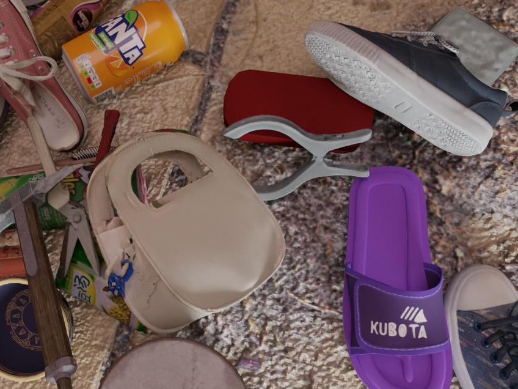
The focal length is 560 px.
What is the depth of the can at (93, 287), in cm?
63.2
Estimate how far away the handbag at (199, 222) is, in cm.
59.0
